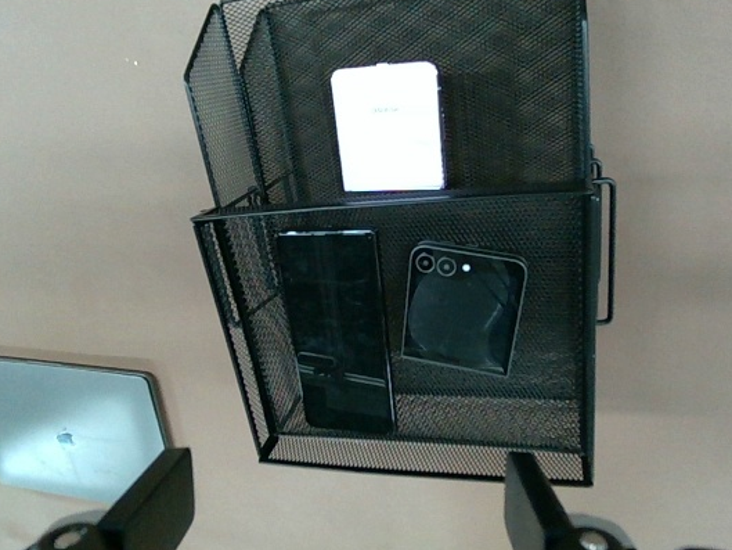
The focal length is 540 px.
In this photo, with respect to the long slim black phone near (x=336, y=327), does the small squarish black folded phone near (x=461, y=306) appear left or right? Right.
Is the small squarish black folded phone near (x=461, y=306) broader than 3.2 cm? Yes.
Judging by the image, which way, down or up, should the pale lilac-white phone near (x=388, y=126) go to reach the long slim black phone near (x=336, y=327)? Down.
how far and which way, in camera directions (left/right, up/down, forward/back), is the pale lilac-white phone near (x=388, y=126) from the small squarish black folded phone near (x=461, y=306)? Left: 4.6 cm, up: 11.8 cm, forward: 2.3 cm.
